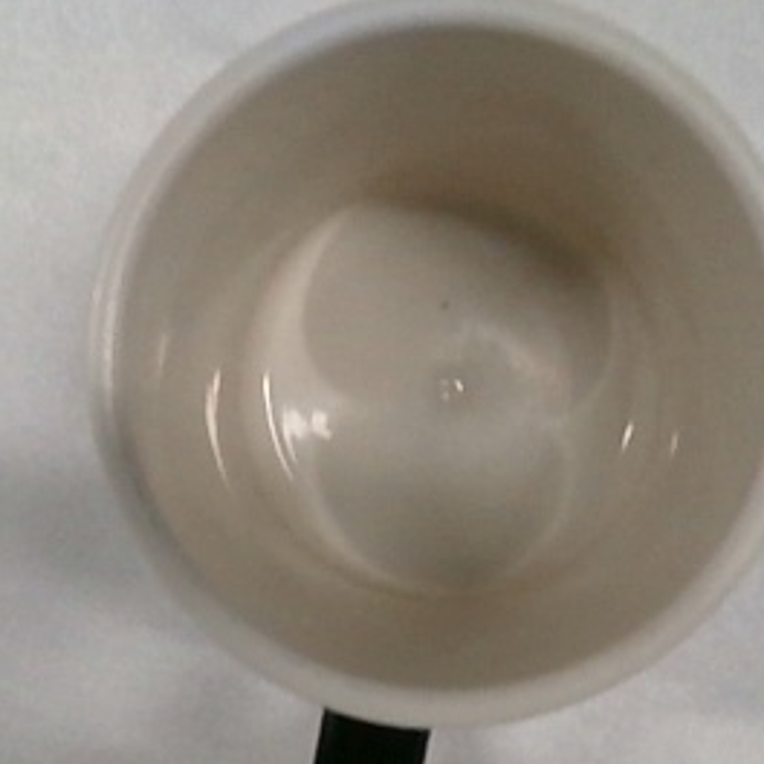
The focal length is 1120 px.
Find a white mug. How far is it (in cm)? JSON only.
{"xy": [450, 313], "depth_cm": 22.8}
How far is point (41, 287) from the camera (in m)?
0.230
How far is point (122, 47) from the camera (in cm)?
22.8
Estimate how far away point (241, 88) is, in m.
0.158
